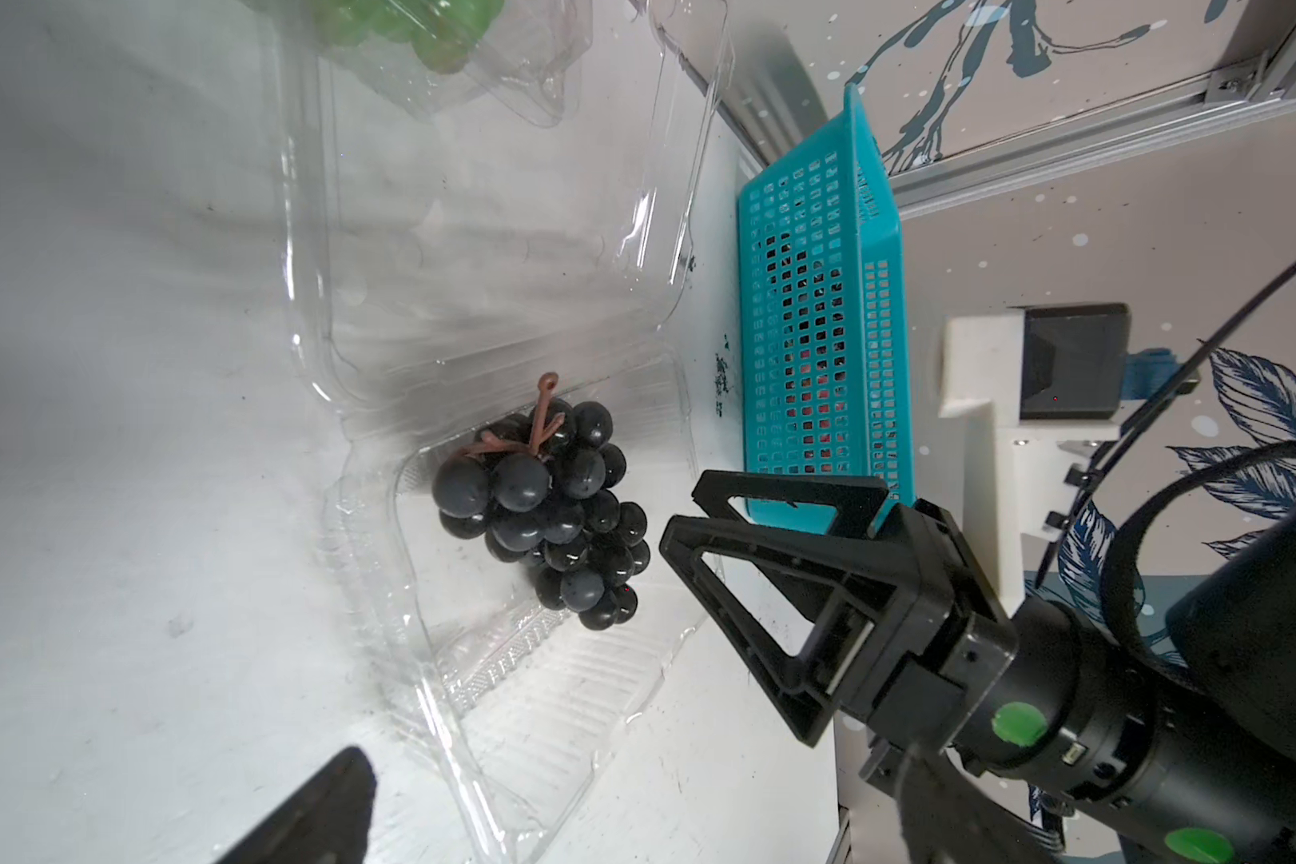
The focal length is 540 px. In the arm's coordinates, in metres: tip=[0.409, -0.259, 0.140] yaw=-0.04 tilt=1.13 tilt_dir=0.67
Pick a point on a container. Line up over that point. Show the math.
Container: pixel (488, 242)
Going straight down, the gripper lands at: (282, 685)
Gap right in the picture ≈ 0.065 m
Gap up in the picture ≈ 0.162 m
Picture right, in the arm's axes = (cos(yaw), sin(yaw)) = (cos(-0.04), sin(-0.04)) = (0.999, -0.040)
Picture up, in the arm's axes = (-sin(yaw), cos(yaw)) = (0.040, 0.999)
Move = gap right · picture right + gap up · picture up = 0.065 · (0.999, -0.040) + 0.162 · (0.040, 0.999) = (0.071, 0.159) m
Target = tip + move = (0.409, -0.259) + (0.071, 0.159) = (0.480, -0.100) m
Length of the move = √(0.071² + 0.159²) = 0.174 m
Lined up already (within 0.02 m)? 0.174 ≥ 0.02, so no
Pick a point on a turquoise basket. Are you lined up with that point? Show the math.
Turquoise basket: pixel (819, 225)
Going straight down, the gripper lands at: (282, 685)
Gap right in the picture ≈ 0.312 m
Gap up in the picture ≈ 0.267 m
Picture right, in the arm's axes = (cos(yaw), sin(yaw)) = (cos(-0.04), sin(-0.04)) = (0.999, -0.040)
Picture up, in the arm's axes = (-sin(yaw), cos(yaw)) = (0.040, 0.999)
Move = gap right · picture right + gap up · picture up = 0.312 · (0.999, -0.040) + 0.267 · (0.040, 0.999) = (0.322, 0.254) m
Target = tip + move = (0.409, -0.259) + (0.322, 0.254) = (0.731, -0.005) m
Length of the move = √(0.322² + 0.254²) = 0.410 m
Lined up (within 0.02 m)? 0.410 ≥ 0.02, so no
